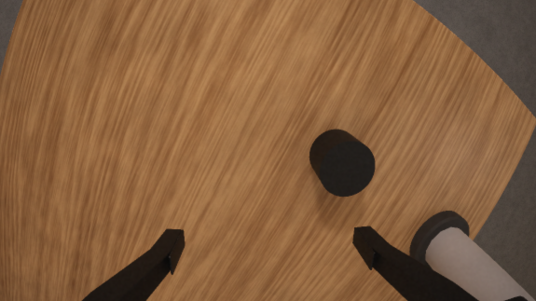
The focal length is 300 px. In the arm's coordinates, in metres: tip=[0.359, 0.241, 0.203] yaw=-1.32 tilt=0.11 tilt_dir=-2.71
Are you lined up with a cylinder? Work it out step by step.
Cylinder: pixel (341, 162)
Where the gripper would land: (258, 153)
Gap right in the image ≈ 0.071 m
Gap up in the image ≈ 0.004 m
Image right, in the arm's axes = (cos(yaw), sin(yaw)) = (cos(-1.32), sin(-1.32)) = (0.248, -0.969)
Image up, in the arm's axes = (-sin(yaw), cos(yaw)) = (0.969, 0.248)
Move = gap right × image right + gap up × image up = 0.071 × (0.248, -0.969) + 0.004 × (0.969, 0.248) = (0.021, -0.068) m
New position = tip + move = (0.359, 0.241) + (0.021, -0.068) = (0.380, 0.173) m
Distance to move = √(0.021² + (-0.068)²) = 0.071 m
Lined up (within 0.02 m)? 0.071 ≥ 0.02, so no
